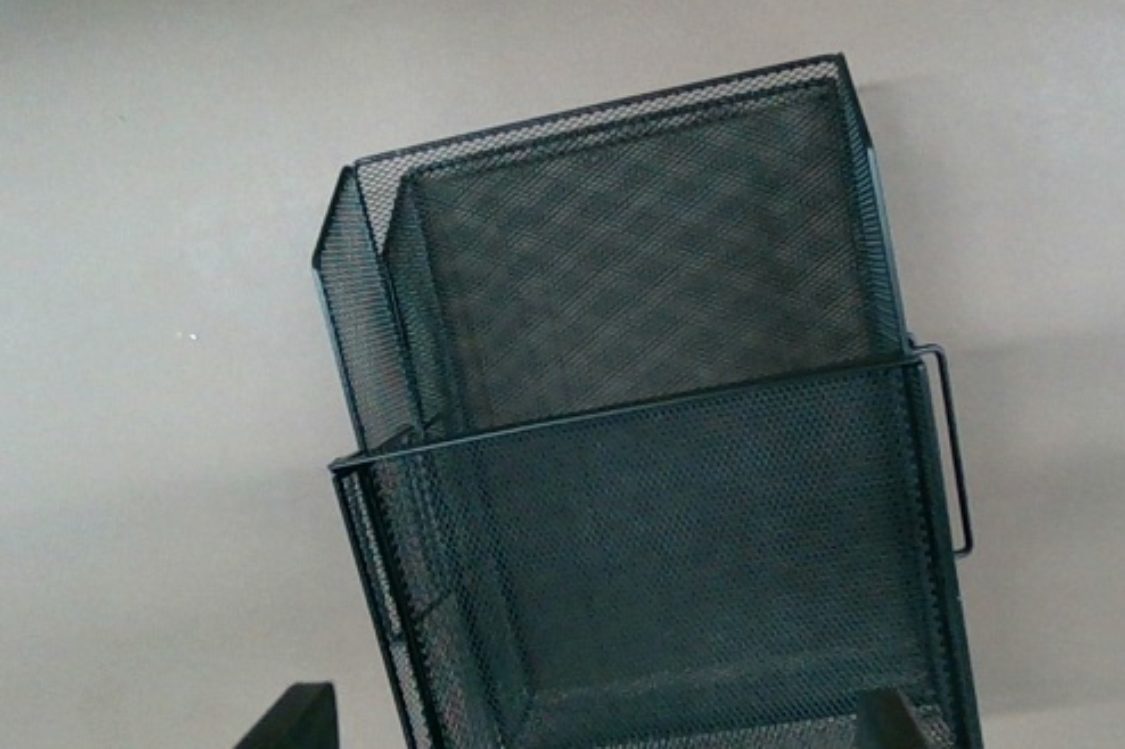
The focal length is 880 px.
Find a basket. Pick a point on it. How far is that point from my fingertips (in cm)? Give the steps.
Where the fingertips would meet: at (605, 711), depth ≈ 16.4 cm
Basket: at (645, 490), depth ≈ 51.3 cm
Forward = object depth - fingertip depth = 51.3 - 16.4 = 34.9 cm
Right of the fingertips ≈ 0.0 cm
Down from the fingertips ≈ -0.2 cm
Distance = √(forward² + right² + down²) = √(34.9² + 0.0² + (-0.2)²) = 34.9 cm
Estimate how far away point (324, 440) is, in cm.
53.2
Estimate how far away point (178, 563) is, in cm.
55.5
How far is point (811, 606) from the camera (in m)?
0.513
